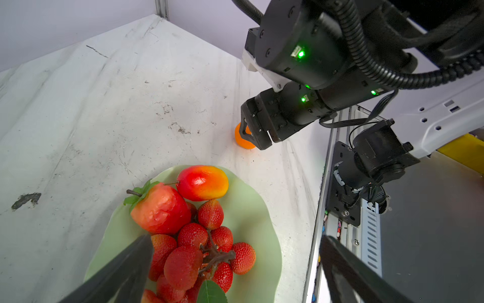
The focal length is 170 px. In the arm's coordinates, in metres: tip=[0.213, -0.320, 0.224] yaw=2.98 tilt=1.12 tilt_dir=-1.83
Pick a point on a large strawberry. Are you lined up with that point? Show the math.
Large strawberry: at (160, 209)
Spot straight below the gripper: (219, 264)
Error right in the image: about -0.071 m
Error up in the image: about 0.054 m
Image right, in the arm's axes = (cos(yaw), sin(yaw)) = (cos(2.98), sin(2.98)) = (-0.987, 0.161)
Image up, in the arm's axes = (-sin(yaw), cos(yaw)) = (-0.161, -0.987)
Move = error right * image right + error up * image up = -0.071 * (-0.987, 0.161) + 0.054 * (-0.161, -0.987) = (0.061, -0.065) m
Target = tip + move = (0.213, -0.320) + (0.061, -0.065) = (0.274, -0.385) m
Length of the move = sqrt(0.061^2 + (-0.065)^2) = 0.089 m
Lined up (within 0.02 m)? 0.089 >= 0.02, so no
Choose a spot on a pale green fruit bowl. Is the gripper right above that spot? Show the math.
Pale green fruit bowl: at (249, 215)
Spot straight below the gripper: (219, 264)
Error right in the image: about 0.052 m
Error up in the image: about 0.068 m
Image right, in the arm's axes = (cos(yaw), sin(yaw)) = (cos(2.98), sin(2.98)) = (-0.987, 0.161)
Image up, in the arm's axes = (-sin(yaw), cos(yaw)) = (-0.161, -0.987)
Move = error right * image right + error up * image up = 0.052 * (-0.987, 0.161) + 0.068 * (-0.161, -0.987) = (-0.062, -0.059) m
Target = tip + move = (0.213, -0.320) + (-0.062, -0.059) = (0.151, -0.379) m
Length of the move = sqrt((-0.062)^2 + (-0.059)^2) = 0.086 m
Lined up (within 0.02 m)? 0.086 >= 0.02, so no
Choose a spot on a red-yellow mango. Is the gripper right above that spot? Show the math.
Red-yellow mango: at (202, 182)
Spot straight below the gripper: (219, 264)
Error right in the image: about -0.025 m
Error up in the image: about 0.087 m
Image right, in the arm's axes = (cos(yaw), sin(yaw)) = (cos(2.98), sin(2.98)) = (-0.987, 0.161)
Image up, in the arm's axes = (-sin(yaw), cos(yaw)) = (-0.161, -0.987)
Move = error right * image right + error up * image up = -0.025 * (-0.987, 0.161) + 0.087 * (-0.161, -0.987) = (0.011, -0.090) m
Target = tip + move = (0.213, -0.320) + (0.011, -0.090) = (0.224, -0.410) m
Length of the move = sqrt(0.011^2 + (-0.090)^2) = 0.091 m
Lined up (within 0.02 m)? 0.091 >= 0.02, so no
